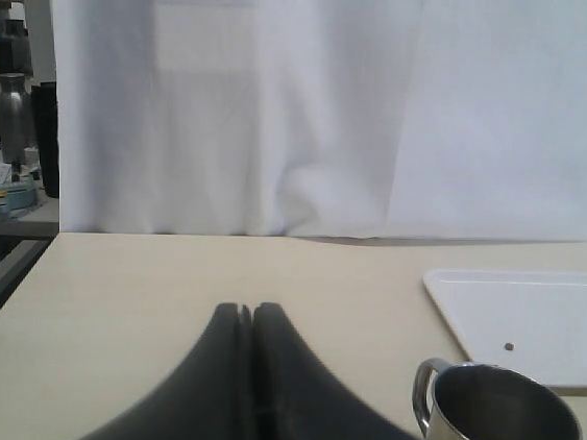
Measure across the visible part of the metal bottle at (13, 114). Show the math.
Real span ~ 18.1 cm
Edge pixels: (9, 73), (19, 162)
Apparent span = sqrt((19 - 9)**2 + (162 - 73)**2) = 90 px
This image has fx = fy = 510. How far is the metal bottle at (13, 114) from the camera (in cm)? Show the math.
Distance = focal length * real span / apparent span = 510 * 18.1 / 90 = 102.6 cm
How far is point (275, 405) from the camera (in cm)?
7.5
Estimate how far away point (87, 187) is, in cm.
70.3
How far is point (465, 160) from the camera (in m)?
0.675
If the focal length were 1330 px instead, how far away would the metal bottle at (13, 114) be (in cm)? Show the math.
Distance = focal length * real span / apparent span = 1330 * 18.1 / 90 = 267.5 cm
